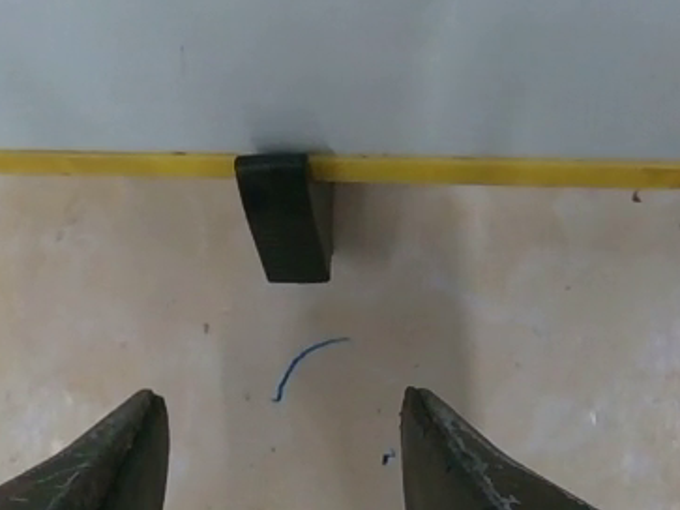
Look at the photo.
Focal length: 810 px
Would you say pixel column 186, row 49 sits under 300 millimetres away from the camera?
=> yes
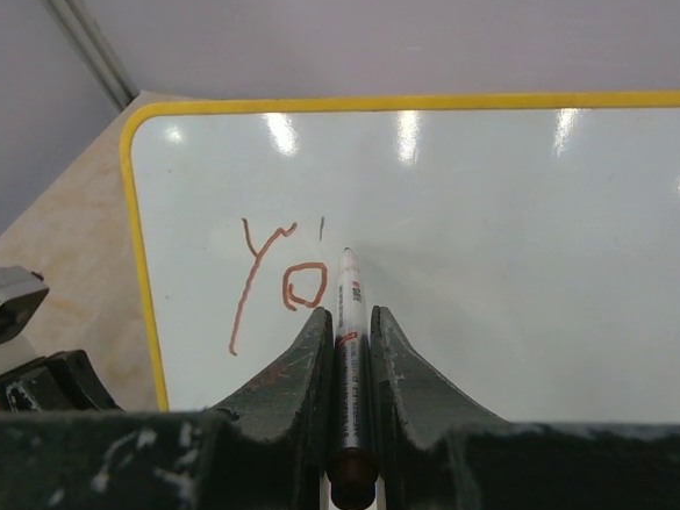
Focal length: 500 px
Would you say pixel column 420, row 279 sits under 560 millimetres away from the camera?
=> yes
